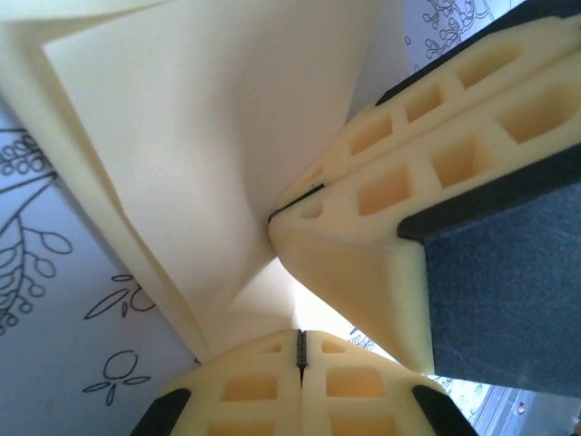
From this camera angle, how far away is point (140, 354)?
67 mm

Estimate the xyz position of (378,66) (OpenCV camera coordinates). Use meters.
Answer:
(0.024, -0.043, 0.100)

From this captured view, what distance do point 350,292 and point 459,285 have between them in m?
0.02

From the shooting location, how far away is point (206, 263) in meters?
0.07

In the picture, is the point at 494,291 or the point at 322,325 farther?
the point at 322,325

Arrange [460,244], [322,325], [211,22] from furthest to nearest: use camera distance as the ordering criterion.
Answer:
[322,325] > [211,22] > [460,244]

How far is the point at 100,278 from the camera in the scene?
0.196 ft

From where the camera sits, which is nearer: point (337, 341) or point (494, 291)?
point (494, 291)

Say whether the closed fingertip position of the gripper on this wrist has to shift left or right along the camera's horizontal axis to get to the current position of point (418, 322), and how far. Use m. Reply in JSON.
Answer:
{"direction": "right", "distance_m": 0.018}

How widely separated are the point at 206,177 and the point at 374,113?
0.04 metres

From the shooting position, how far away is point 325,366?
0.07 meters

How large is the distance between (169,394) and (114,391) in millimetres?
11

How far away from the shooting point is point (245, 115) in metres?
0.07

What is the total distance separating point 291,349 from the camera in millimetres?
79

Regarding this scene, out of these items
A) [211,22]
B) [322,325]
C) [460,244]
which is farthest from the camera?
[322,325]

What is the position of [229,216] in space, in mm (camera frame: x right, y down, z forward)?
(-14, 0, 75)

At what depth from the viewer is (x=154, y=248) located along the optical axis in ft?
0.21

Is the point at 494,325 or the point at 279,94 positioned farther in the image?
the point at 279,94

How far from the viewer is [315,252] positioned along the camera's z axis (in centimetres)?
6.5

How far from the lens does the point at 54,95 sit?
0.05 meters

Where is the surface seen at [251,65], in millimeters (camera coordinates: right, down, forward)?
(-9, -31, 72)

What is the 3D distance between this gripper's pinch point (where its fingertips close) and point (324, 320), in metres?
0.01

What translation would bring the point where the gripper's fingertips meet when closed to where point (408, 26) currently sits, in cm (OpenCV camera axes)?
(3.3, -9.2, 1.2)

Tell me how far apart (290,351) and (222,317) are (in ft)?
0.06

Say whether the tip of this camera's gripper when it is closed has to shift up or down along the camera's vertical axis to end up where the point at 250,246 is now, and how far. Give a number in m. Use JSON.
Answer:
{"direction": "up", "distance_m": 0.028}

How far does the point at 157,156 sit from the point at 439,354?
0.06m
